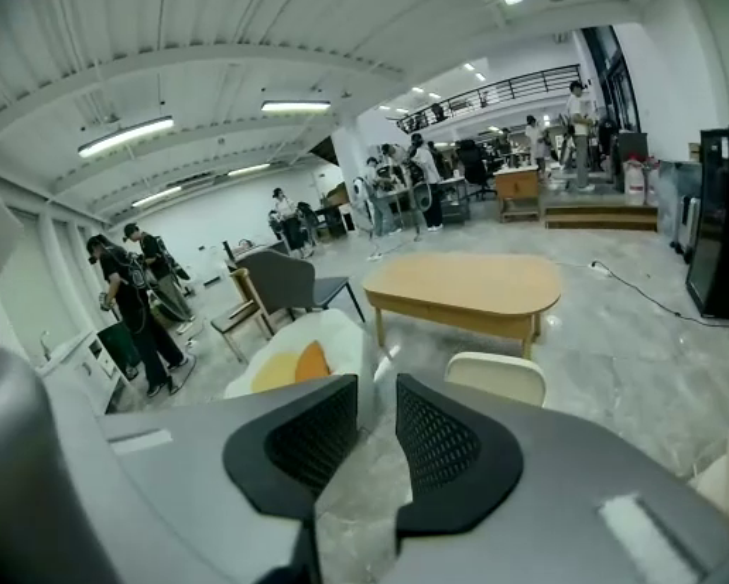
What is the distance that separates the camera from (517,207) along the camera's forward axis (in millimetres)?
2602

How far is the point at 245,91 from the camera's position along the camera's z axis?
201.0cm

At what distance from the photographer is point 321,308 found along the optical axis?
1234 mm

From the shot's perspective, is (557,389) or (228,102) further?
(228,102)

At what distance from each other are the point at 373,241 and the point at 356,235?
3.345ft

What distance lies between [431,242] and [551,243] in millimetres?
1547

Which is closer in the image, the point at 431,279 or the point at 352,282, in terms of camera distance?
the point at 431,279

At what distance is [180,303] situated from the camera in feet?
10.110

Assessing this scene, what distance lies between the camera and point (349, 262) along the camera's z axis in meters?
3.228

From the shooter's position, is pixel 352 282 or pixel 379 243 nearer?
pixel 352 282

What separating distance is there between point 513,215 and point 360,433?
132.26 inches

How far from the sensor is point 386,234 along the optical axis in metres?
4.070

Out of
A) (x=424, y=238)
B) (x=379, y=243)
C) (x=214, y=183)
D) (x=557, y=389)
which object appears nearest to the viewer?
(x=557, y=389)

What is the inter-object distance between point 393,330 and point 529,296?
95.0 cm

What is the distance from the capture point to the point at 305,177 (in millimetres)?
5222

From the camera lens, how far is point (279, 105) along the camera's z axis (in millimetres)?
2265

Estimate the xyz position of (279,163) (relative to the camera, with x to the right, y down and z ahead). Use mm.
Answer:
(-2343, -3411, 4936)

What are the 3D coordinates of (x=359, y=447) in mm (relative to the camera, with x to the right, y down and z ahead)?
(-27, 672, 821)

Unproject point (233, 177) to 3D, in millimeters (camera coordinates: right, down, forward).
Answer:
(-3421, -2884, 4582)

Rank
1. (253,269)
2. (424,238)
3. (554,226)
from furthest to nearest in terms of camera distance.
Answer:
1. (424,238)
2. (554,226)
3. (253,269)

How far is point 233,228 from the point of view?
4.940 m

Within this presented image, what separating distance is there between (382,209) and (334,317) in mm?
3299

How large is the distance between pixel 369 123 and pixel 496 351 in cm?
540.4
